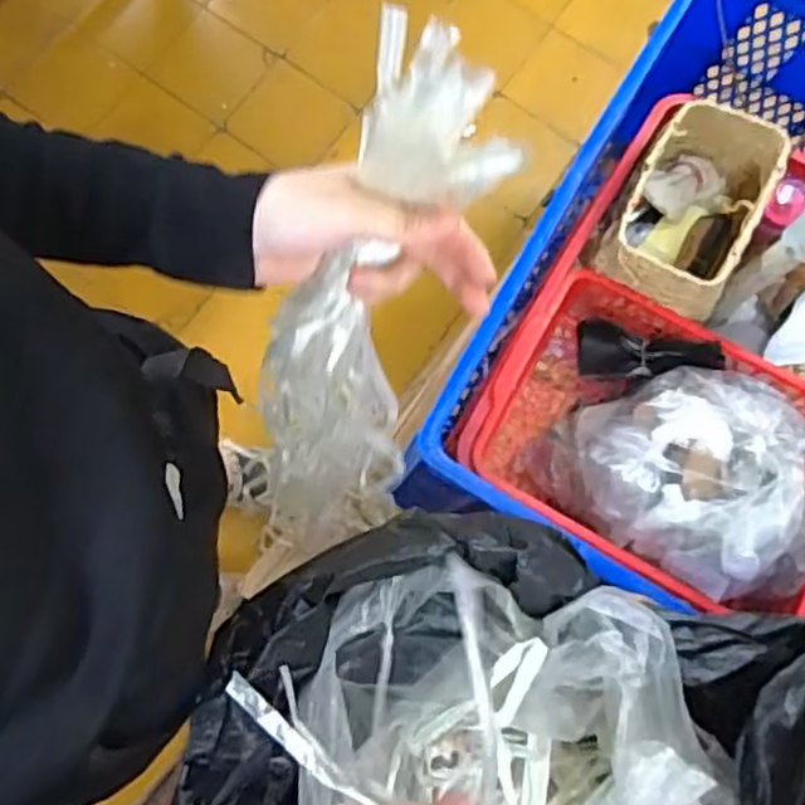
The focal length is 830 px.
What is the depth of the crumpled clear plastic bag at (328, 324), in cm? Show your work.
Edges: (458, 36), (283, 540)
Real size ≈ 30.4 cm
Size in the image = √((458 - 283)² + (540 - 36)²) = 534 px
Distance from the camera = focal length · real size / size in the image = 830 · 30.4 / 534 = 47.3 cm
